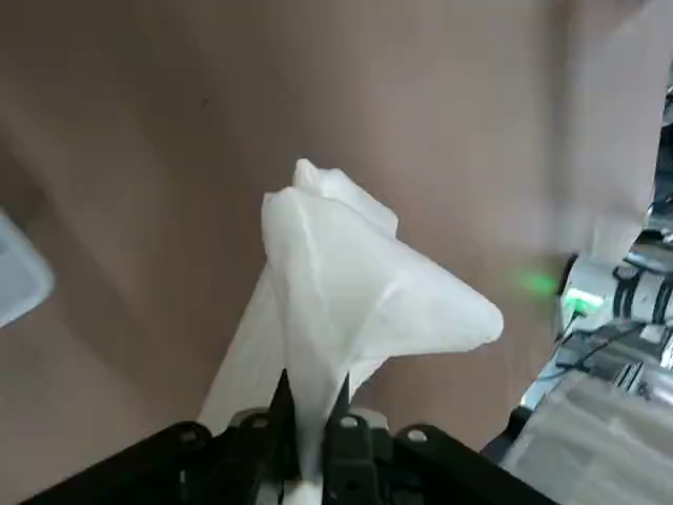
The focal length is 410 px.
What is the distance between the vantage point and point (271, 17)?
1.212 ft

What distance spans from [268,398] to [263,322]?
1.17 inches

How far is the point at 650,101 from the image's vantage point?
3.598 ft

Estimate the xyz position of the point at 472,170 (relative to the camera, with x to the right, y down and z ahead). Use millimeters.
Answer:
(205, -134, 623)

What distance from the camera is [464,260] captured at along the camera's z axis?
65.8cm

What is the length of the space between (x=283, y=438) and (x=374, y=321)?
6.1cm

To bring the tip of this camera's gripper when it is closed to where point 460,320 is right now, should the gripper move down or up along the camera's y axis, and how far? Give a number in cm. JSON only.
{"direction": "up", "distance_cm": 2.6}

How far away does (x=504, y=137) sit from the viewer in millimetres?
662

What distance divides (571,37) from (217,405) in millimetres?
881

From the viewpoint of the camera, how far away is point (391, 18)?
0.46m

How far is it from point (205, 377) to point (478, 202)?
48.2 centimetres

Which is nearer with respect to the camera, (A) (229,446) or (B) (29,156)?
(A) (229,446)

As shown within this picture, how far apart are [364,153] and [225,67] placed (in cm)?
17.9

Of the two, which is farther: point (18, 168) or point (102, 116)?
point (102, 116)

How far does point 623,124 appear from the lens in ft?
3.29

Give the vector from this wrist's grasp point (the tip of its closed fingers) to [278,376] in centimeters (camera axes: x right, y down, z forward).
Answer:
(-1.5, -0.4, 0.4)

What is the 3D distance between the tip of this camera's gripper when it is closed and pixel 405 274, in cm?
5.8

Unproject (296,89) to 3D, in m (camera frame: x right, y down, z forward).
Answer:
(-0.042, -0.166, 0.400)

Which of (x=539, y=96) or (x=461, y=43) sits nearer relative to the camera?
(x=461, y=43)

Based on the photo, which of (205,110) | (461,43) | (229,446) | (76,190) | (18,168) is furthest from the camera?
(461,43)

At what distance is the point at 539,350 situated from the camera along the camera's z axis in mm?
959

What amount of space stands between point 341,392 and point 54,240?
276 millimetres

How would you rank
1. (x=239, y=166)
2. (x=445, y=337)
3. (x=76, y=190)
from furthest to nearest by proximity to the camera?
(x=239, y=166), (x=76, y=190), (x=445, y=337)

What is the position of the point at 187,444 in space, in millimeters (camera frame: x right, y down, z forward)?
(-37, 46, 101)

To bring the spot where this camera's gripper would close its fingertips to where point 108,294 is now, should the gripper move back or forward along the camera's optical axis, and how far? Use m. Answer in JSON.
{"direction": "forward", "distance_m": 0.174}

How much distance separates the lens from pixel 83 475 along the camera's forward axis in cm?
8.9

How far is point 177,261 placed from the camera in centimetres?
36.0
